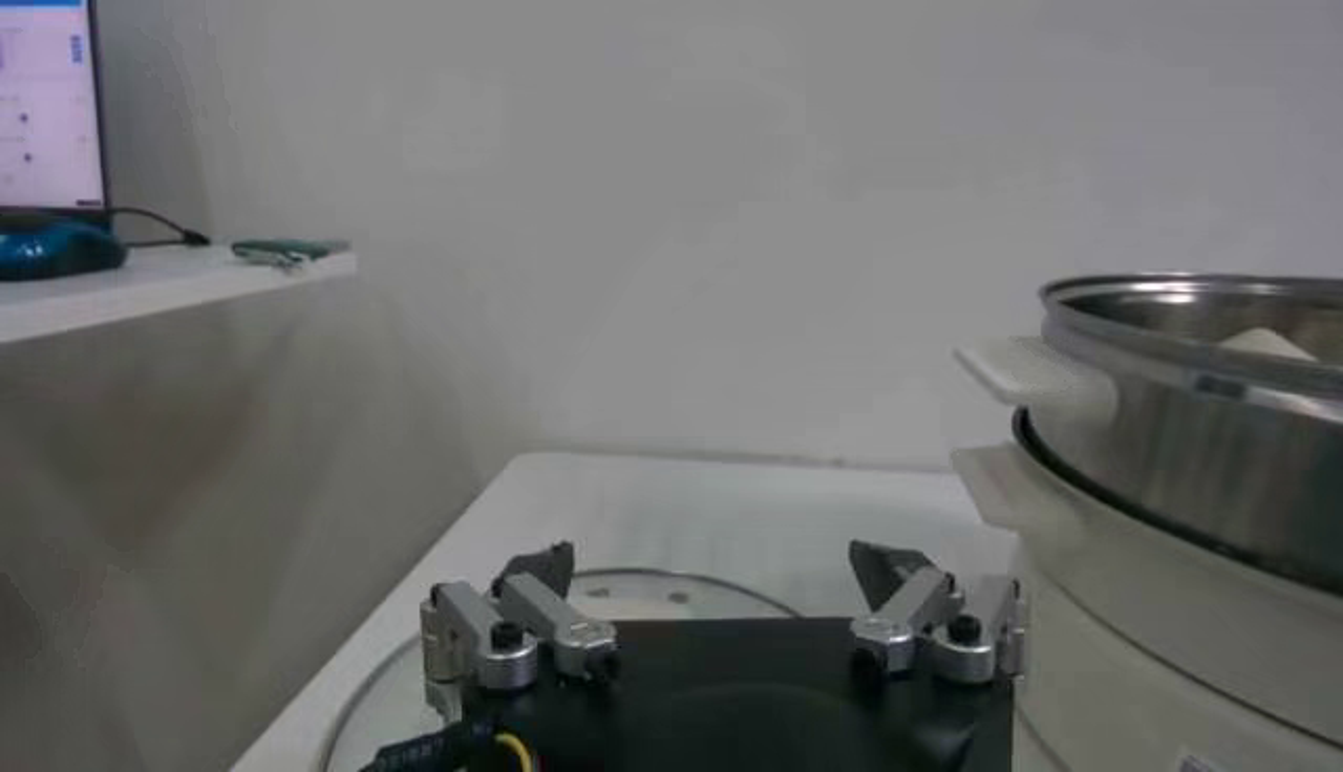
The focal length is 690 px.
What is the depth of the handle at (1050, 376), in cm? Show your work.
Physical size ≈ 7.3 cm
Edge pixels: (956, 358), (1117, 390)
Size in the image = √((1117 − 956)² + (390 − 358)²) = 164 px
Depth = focal length × physical size / size in the image = 690 × 7.3 / 164 = 30.7 cm
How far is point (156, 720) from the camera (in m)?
0.93
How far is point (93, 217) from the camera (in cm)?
62.1
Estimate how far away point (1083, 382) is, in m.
0.28
